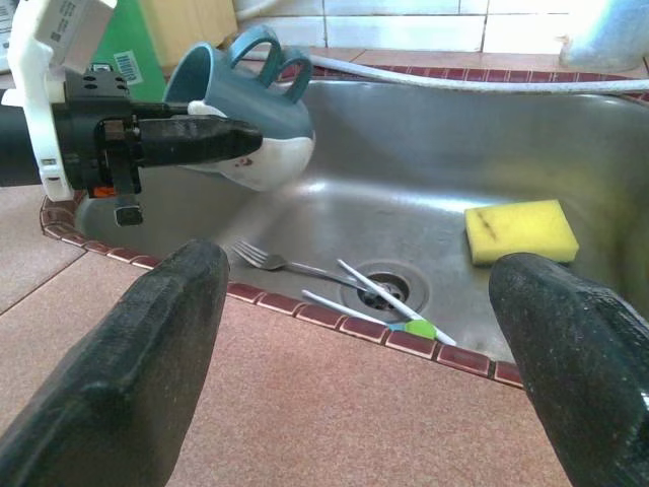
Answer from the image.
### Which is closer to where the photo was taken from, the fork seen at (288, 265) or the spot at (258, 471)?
spot at (258, 471)

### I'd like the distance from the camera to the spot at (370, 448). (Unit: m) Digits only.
0.127

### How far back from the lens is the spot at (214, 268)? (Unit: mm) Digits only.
89

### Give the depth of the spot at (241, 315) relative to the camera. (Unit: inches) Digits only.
7.0

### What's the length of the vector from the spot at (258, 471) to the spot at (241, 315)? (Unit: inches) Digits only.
2.6

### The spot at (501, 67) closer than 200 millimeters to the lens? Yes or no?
no

